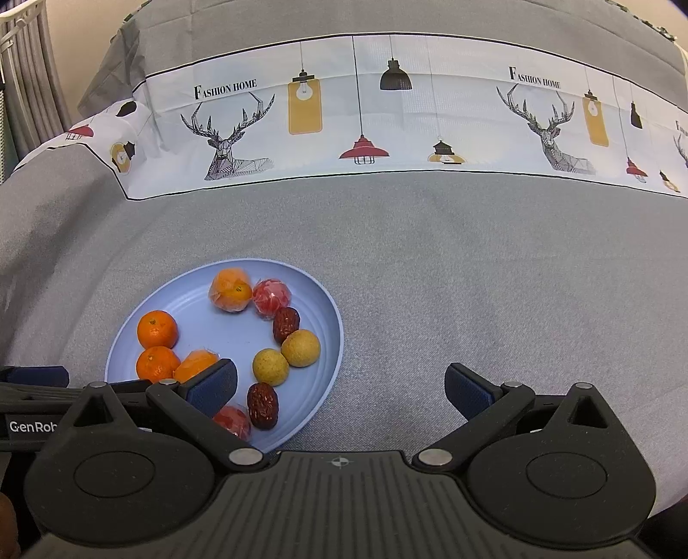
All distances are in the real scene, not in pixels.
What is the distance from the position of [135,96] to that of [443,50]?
0.65 m

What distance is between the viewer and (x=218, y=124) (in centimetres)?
53.9

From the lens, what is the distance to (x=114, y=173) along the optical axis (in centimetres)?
43.1

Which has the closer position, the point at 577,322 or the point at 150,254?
the point at 577,322

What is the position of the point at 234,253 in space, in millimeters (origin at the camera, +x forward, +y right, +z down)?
(354, -123, -38)

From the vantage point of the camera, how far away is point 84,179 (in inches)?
14.46

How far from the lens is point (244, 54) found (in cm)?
47.8

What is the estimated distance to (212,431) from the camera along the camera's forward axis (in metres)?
0.07

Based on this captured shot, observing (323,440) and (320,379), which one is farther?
(320,379)

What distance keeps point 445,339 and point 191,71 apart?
25.70 inches

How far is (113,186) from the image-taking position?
1.416 feet

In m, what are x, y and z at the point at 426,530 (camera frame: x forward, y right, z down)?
(0.038, 0.013, 0.038)

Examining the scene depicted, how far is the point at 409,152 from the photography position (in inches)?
19.78

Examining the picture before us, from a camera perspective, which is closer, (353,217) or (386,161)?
(353,217)

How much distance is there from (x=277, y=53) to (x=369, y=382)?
58.9cm

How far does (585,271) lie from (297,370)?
0.32 m

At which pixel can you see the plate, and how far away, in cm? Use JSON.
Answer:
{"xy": [331, 301], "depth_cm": 25.0}

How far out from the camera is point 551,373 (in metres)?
0.21
